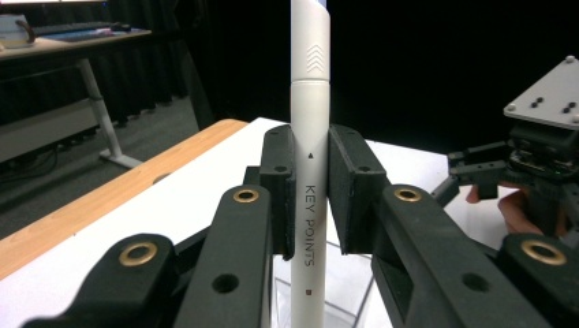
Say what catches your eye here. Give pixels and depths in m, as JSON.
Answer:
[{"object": "white marker pen", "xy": [307, 170], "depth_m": 0.094}]

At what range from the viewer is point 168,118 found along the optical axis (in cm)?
239.1

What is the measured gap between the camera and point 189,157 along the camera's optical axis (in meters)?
0.54

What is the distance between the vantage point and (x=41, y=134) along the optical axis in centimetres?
147.3

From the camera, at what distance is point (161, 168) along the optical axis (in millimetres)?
511

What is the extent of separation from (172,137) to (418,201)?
2.19 m

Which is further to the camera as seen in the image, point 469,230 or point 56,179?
point 56,179

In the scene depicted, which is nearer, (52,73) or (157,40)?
(157,40)

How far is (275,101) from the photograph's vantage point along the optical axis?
41.78 inches

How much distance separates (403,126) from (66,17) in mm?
2227

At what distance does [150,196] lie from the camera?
0.42m

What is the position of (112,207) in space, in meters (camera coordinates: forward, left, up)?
(0.425, 0.255, -0.062)

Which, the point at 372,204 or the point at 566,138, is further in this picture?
the point at 566,138

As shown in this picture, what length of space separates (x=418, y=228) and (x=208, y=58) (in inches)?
53.67

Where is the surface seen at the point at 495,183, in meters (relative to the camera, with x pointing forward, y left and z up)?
(0.281, -0.196, -0.019)

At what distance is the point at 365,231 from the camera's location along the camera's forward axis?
0.08m

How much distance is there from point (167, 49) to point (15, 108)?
1248mm

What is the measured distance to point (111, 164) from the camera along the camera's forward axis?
178.2 centimetres
